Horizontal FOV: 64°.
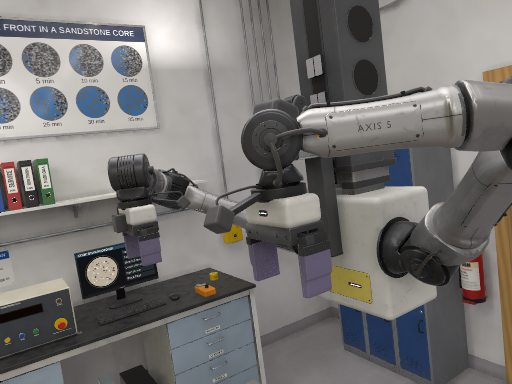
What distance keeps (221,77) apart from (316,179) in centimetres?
290.0

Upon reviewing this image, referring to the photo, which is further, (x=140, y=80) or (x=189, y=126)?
(x=189, y=126)

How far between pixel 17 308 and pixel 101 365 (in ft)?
3.561

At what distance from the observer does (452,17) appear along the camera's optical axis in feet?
9.223

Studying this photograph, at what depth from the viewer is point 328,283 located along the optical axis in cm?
47.7

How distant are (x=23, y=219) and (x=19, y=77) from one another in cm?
97.3

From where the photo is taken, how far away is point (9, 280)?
275.7 cm

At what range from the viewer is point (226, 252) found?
367.1 centimetres

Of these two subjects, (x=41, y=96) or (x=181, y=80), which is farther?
(x=181, y=80)

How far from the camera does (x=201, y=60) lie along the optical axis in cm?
352.5

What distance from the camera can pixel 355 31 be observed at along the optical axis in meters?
0.914

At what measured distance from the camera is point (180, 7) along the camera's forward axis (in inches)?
134.54

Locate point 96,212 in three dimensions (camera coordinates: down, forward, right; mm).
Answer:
(155, 3062, -1202)

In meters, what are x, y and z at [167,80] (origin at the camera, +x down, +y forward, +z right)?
(-0.922, 3.359, -0.732)

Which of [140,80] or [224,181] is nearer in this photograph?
[140,80]

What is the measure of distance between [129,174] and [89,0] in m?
2.806

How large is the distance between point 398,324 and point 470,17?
2.221 meters

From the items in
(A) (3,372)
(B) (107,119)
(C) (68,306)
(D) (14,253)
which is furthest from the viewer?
(B) (107,119)

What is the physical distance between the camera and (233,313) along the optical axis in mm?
2881

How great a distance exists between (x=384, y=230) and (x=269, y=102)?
362 millimetres

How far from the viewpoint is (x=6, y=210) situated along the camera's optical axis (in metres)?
2.615

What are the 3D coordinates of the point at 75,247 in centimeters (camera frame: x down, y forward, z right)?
(40.8, 298.4, -132.6)

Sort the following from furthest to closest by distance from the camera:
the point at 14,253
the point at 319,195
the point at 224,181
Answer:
the point at 224,181
the point at 14,253
the point at 319,195
